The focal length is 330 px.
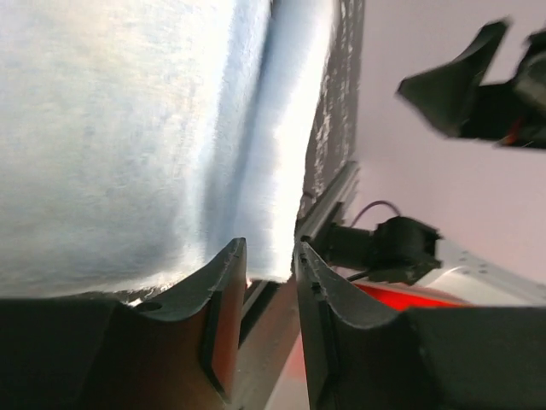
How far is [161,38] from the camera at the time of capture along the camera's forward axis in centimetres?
14.5

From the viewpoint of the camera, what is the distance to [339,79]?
1.536 ft

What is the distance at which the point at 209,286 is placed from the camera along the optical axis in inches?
3.54

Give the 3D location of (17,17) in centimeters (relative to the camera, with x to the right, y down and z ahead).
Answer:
(-7.4, -5.5, 9.5)

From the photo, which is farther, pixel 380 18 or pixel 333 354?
pixel 380 18

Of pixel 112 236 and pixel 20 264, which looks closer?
pixel 20 264

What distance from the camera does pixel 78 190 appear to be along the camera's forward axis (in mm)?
120

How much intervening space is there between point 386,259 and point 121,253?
375 mm

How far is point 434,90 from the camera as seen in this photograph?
0.855 ft

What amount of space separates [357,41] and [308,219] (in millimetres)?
337

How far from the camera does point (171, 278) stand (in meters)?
0.17

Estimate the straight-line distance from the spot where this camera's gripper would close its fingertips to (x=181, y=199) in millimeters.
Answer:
55

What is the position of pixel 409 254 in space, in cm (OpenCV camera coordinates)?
(17.5, 5.9, 42.9)

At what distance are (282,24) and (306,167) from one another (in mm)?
190

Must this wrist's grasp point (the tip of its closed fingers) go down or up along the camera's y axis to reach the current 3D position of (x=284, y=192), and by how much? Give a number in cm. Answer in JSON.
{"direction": "up", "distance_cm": 2.8}

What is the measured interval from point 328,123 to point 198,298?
405 mm

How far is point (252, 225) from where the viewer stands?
19.2cm

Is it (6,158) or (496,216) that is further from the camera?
(496,216)

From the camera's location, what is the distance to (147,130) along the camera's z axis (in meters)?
0.14

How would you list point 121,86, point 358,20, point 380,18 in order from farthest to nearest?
point 380,18, point 358,20, point 121,86

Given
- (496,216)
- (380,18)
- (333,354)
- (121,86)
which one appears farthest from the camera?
(496,216)

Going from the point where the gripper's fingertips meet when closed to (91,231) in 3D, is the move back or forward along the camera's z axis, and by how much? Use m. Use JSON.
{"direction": "back", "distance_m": 0.023}

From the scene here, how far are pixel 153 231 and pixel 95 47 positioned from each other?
7.9cm

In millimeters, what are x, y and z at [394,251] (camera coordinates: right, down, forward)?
(159, 57, 439)

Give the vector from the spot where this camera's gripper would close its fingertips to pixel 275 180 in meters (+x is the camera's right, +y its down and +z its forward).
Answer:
(0.002, -0.035, 0.046)

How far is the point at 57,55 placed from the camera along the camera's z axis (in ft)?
0.35

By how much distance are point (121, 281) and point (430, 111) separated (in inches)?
9.93
